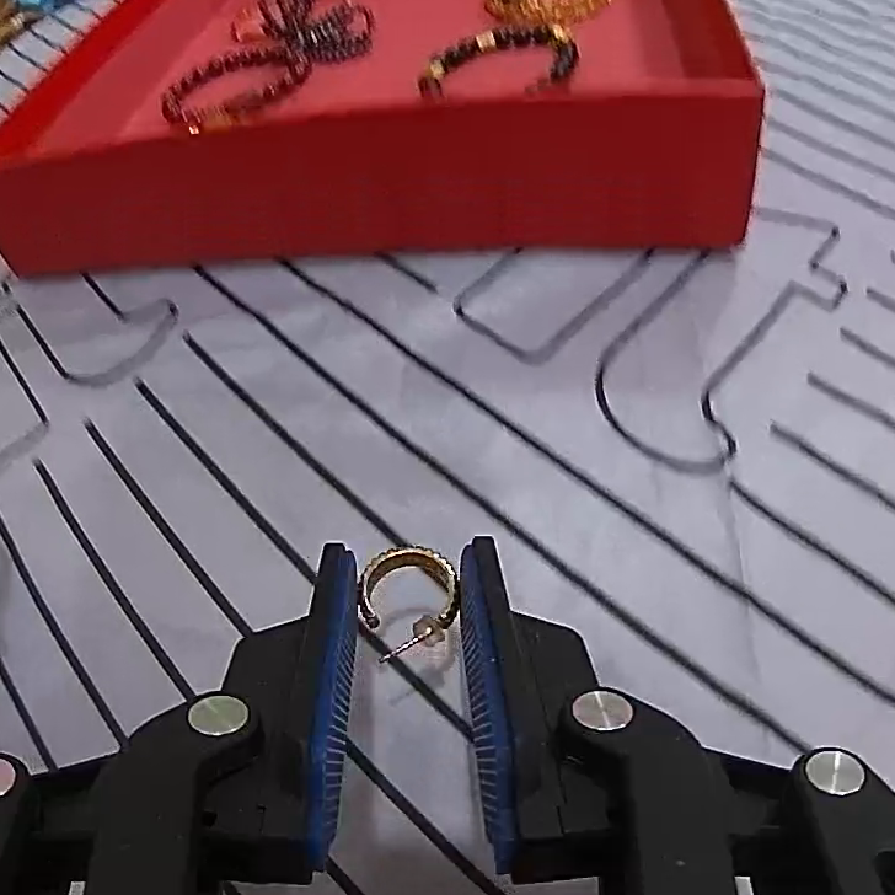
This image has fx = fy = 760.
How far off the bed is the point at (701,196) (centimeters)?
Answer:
about 2.1 centimetres
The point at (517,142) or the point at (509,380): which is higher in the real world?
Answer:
the point at (517,142)
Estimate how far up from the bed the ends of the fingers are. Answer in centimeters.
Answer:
about 2.1 centimetres
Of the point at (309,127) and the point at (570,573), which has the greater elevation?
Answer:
the point at (309,127)
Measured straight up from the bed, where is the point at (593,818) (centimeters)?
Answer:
about 6.1 centimetres
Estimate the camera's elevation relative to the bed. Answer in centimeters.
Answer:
about 14.3 centimetres
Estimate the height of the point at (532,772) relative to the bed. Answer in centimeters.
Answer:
about 6.0 centimetres
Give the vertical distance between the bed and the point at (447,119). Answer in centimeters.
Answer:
about 4.7 centimetres
